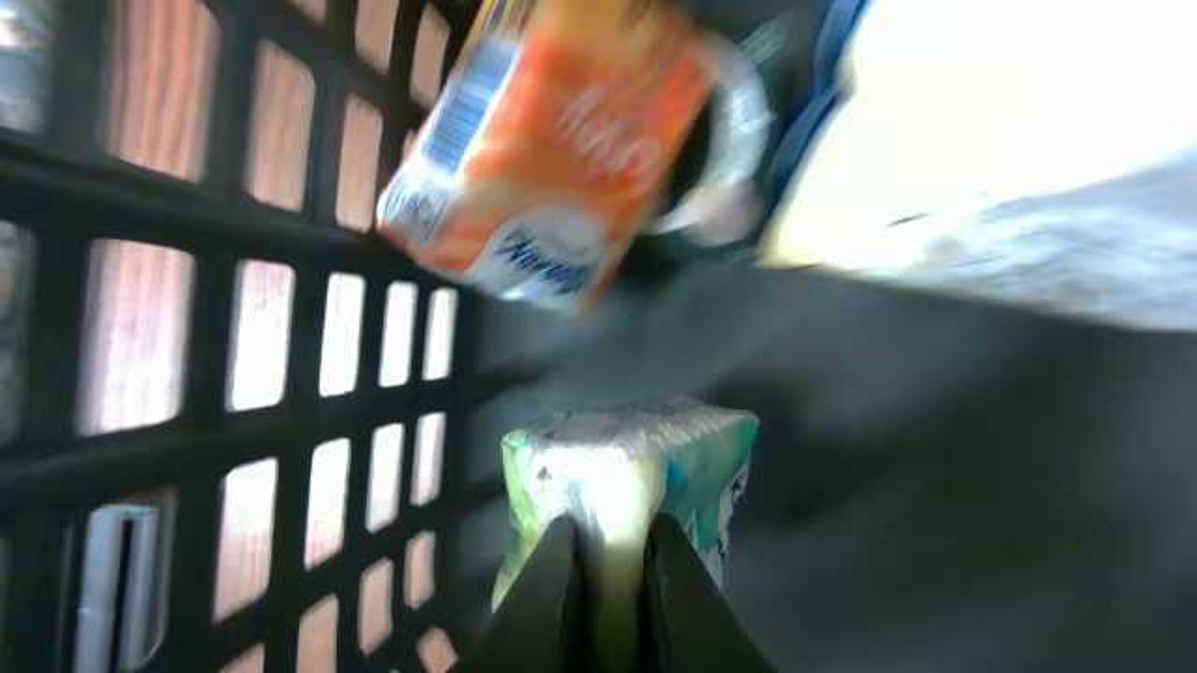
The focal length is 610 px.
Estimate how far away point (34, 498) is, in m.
0.071
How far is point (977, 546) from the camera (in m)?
0.184
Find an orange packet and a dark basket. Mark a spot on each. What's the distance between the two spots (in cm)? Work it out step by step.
Orange packet: pixel (543, 159), depth ≈ 13.1 cm
Dark basket: pixel (281, 374), depth ≈ 11.2 cm
Offset across the image ≈ 6.5 cm
Depth offset = 13.1 − 11.2 = 1.9 cm
Distance = √(offset across the image² + depth offset²) = √(6.5² + 1.9²) = 6.8 cm
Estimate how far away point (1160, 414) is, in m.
0.178
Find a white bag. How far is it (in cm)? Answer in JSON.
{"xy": [1012, 129], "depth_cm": 14.3}
